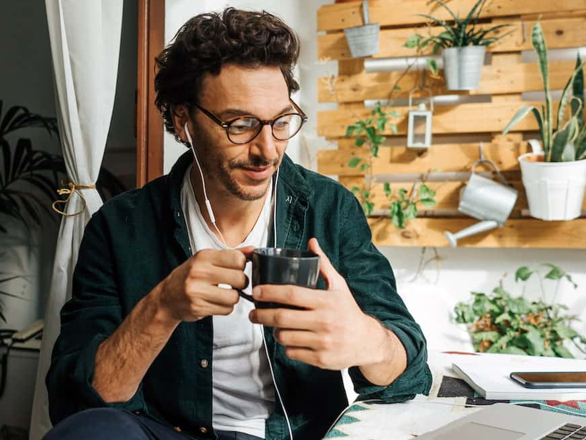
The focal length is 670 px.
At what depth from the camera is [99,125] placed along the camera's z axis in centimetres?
206

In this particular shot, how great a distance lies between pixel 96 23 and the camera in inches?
78.8

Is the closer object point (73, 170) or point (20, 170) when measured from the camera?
point (73, 170)

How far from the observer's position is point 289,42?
1.46 meters

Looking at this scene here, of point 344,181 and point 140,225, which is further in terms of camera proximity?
point 344,181

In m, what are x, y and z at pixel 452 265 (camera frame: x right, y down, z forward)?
(0.66, 0.19, 2.75)

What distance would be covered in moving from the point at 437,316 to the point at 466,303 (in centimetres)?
14

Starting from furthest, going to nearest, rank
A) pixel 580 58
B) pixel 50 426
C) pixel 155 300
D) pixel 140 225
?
pixel 580 58 > pixel 50 426 > pixel 140 225 > pixel 155 300

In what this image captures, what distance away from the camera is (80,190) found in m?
2.07

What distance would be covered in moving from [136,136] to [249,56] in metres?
1.02

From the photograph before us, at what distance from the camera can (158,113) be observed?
2257 mm

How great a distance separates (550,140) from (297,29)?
120 centimetres

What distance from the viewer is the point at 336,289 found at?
3.18ft

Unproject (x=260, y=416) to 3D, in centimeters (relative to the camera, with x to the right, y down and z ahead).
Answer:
(-7, 40, 135)

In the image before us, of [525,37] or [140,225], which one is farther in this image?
[525,37]

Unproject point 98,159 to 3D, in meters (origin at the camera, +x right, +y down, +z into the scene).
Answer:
(-0.60, -0.19, 2.09)

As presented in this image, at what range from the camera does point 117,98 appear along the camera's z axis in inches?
90.5

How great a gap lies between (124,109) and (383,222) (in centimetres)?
111

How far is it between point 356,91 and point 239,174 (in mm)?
1513

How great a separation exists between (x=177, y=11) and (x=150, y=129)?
1.33ft

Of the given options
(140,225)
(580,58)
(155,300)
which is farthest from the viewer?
(580,58)

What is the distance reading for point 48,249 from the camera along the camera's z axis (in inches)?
112

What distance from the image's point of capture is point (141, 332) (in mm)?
1117
